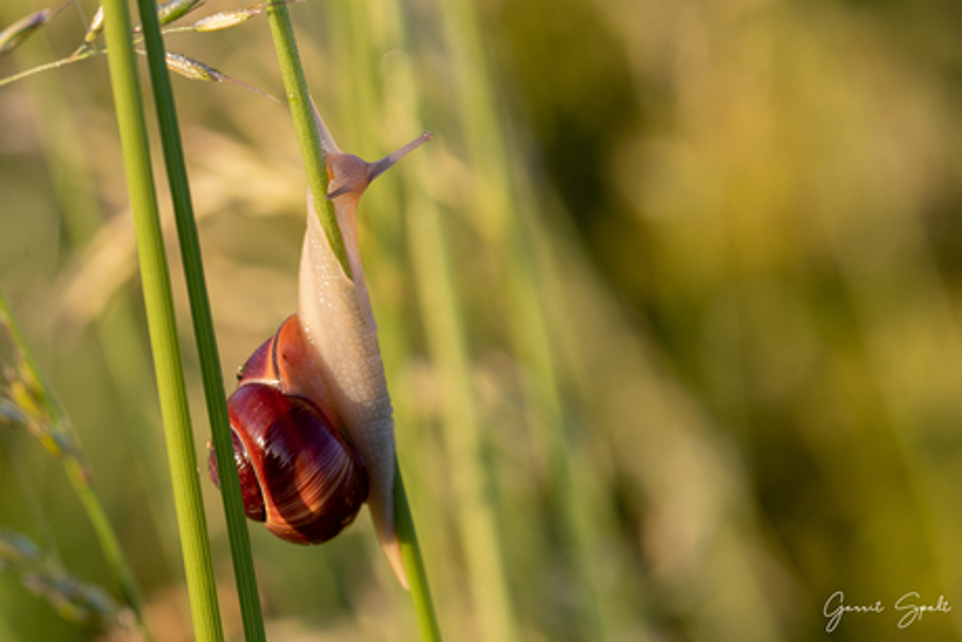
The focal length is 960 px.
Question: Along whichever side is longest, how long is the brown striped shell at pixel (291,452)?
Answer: 2.0 cm.

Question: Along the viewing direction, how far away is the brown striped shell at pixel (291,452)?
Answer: 9.6 cm.

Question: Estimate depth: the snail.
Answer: 10.3 cm.

